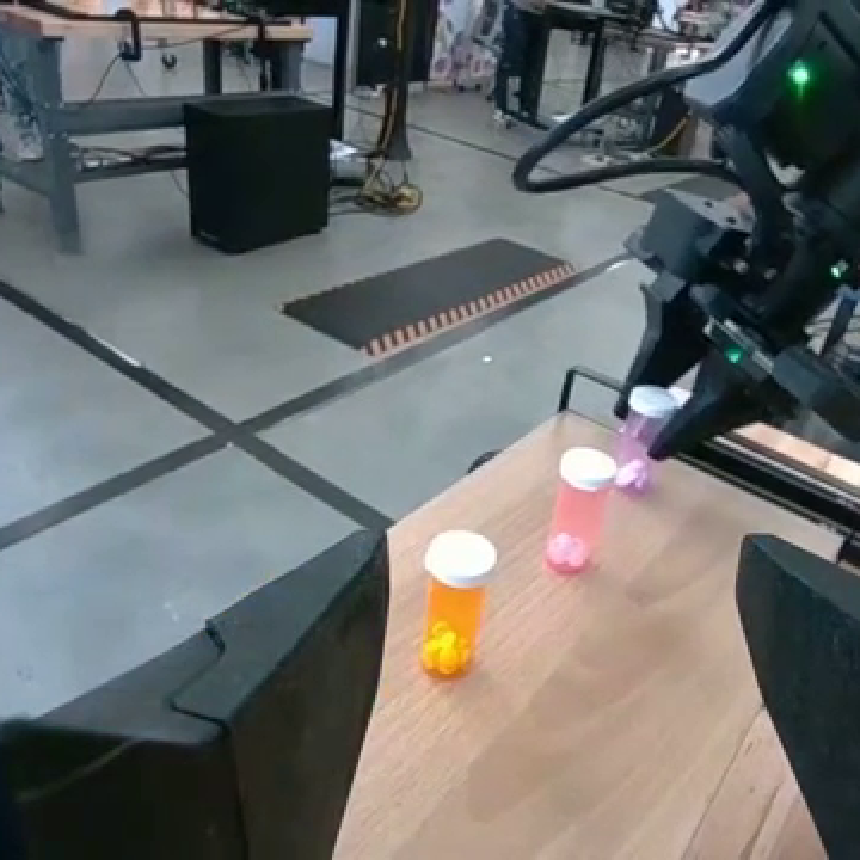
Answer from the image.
> Up or down in the image: which way must the pink bottle at (x=641, y=443) move to reach the orange bottle at (x=452, y=600)?
Down
> Seen from the camera, does the pink bottle at (x=641, y=443) have to move closer or farther to get over to the orange bottle at (x=452, y=600)?
Closer
> Should the gripper move right or left so that it ends up closer to the orange bottle at (x=452, y=600)?
Left
> If the pink bottle at (x=641, y=443) is moved to line up with the still gripper, must that move be to the right?
Nope
> How far should the orange bottle at (x=452, y=600) move left/right, up/down and forward/back, in the camera's frame, to reach where the red-pink bottle at (x=576, y=507) is? Use millimeters. A rough figure will do.
Right 56 mm, up 31 mm, forward 72 mm
